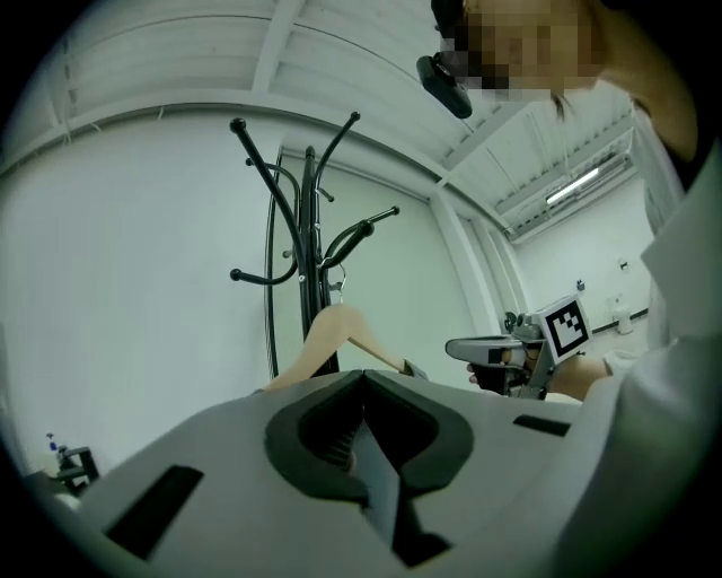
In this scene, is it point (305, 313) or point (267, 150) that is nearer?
point (305, 313)

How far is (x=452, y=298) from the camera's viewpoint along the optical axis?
133.0 cm

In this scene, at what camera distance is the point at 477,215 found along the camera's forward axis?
2.20m

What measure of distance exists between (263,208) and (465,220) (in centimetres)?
263.4

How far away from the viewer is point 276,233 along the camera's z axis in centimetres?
77.7

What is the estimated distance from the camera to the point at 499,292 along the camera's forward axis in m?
1.93

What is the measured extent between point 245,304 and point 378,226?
38.86 inches

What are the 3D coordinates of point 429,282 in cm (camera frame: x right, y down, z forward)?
(52.3, -4.2, 123.3)

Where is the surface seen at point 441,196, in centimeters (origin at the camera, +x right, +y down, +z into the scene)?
(91.6, -103.0, 167.1)

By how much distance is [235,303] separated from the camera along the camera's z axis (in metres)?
0.47

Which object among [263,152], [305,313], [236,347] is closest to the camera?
[305,313]

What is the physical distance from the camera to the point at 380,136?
1.12 m

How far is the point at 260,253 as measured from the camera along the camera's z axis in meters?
0.56

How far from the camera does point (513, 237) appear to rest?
9.852 ft

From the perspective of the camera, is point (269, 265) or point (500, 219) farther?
point (500, 219)

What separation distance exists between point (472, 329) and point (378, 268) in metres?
1.06

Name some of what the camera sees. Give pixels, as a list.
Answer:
- hanger (340, 333)

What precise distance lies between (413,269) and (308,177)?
3.255 feet
